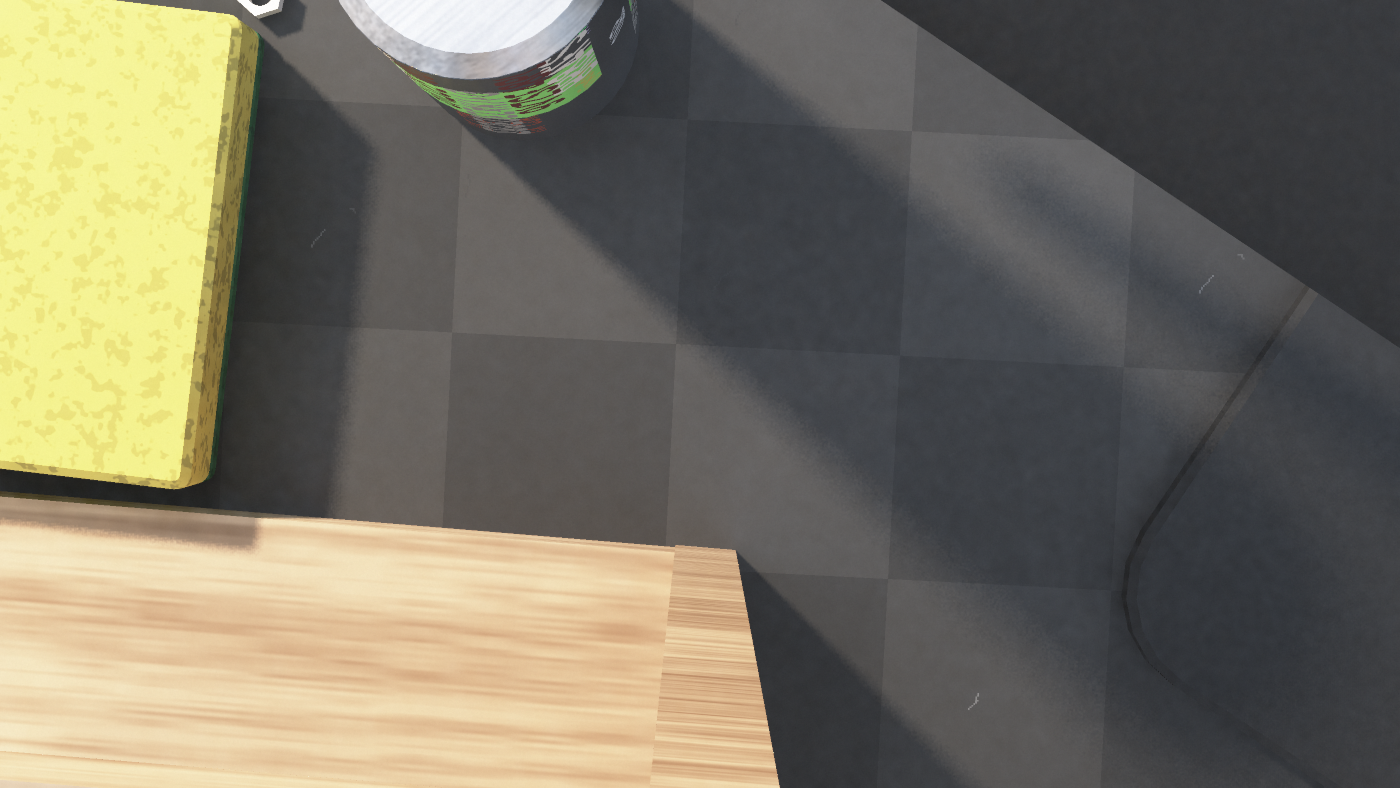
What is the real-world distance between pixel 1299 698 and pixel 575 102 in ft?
0.702

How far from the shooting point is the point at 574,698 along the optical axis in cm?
52.9

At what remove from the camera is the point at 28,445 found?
512mm

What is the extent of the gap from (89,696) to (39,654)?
0.015m

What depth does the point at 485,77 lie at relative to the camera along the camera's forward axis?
1.347 feet

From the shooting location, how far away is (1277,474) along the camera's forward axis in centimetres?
53.3

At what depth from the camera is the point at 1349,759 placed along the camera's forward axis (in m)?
0.534

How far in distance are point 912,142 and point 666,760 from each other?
11.77 inches

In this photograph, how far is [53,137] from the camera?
51.1cm

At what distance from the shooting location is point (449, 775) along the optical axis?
1.738 feet

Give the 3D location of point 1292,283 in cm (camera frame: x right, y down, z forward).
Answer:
(13.8, -2.6, 54.2)

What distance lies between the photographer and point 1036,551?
1.781 ft

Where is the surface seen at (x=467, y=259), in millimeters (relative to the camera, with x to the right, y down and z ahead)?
(-54, -31, 541)

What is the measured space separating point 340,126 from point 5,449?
105mm

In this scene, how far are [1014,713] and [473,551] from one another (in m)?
0.132

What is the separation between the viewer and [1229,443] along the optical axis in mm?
532

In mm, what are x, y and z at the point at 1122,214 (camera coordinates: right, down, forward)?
(98, -42, 541)

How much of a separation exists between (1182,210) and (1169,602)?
0.091m
